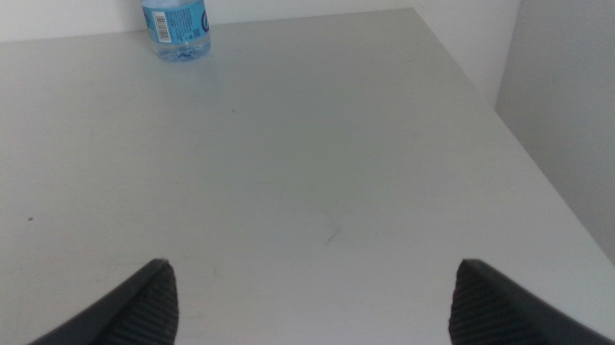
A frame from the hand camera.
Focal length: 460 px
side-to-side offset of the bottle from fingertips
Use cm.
13.5 left
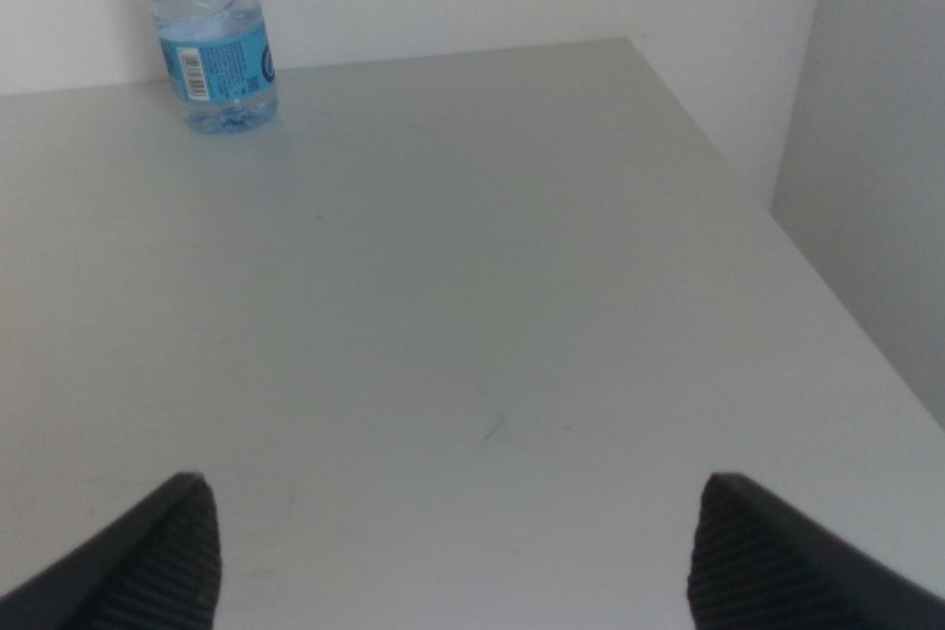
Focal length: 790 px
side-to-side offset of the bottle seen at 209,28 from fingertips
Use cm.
13.5 left
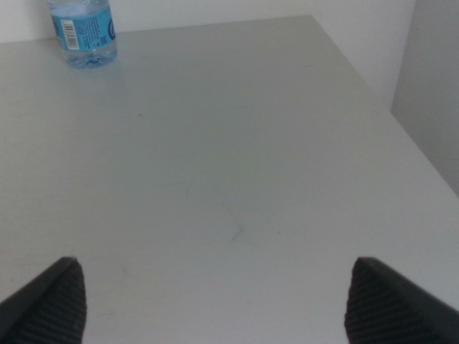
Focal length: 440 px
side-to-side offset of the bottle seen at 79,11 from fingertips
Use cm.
13.5 left
